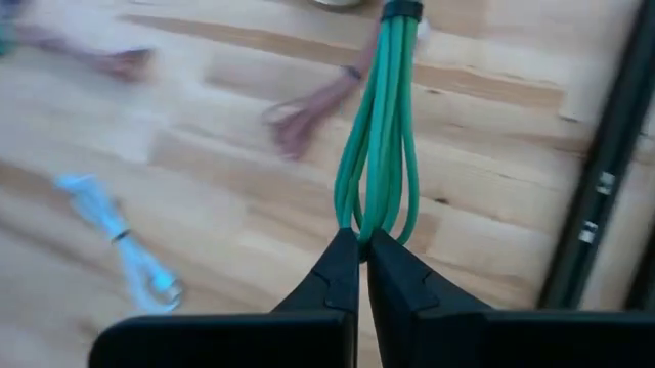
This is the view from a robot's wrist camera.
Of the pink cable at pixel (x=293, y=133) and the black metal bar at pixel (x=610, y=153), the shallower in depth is the black metal bar.
